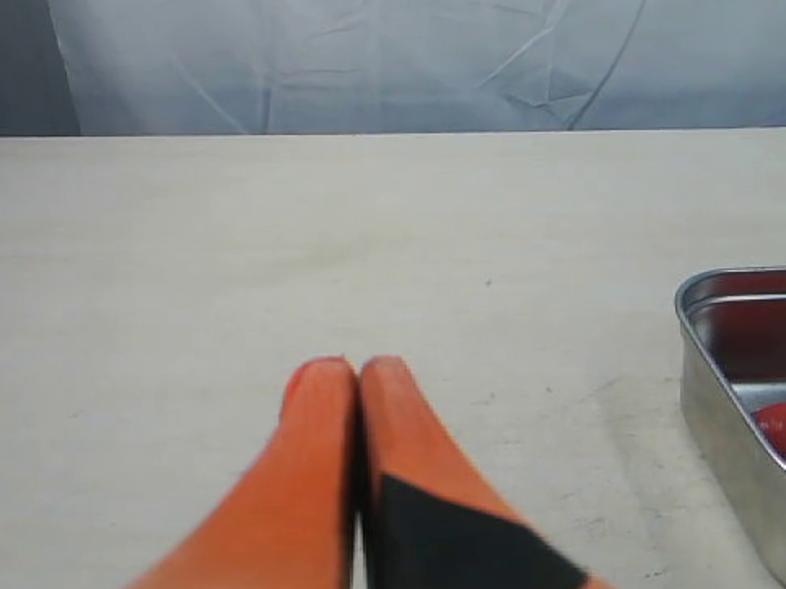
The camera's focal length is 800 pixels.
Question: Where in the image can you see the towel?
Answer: No towel in view, so I can't say.

